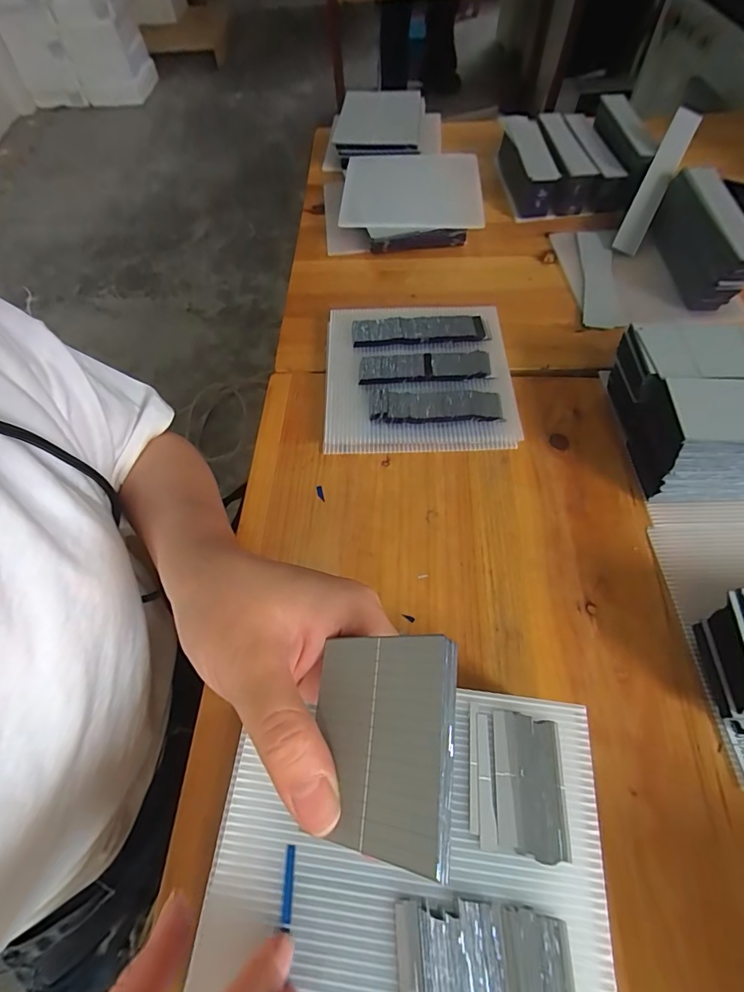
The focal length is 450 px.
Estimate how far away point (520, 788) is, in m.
0.198
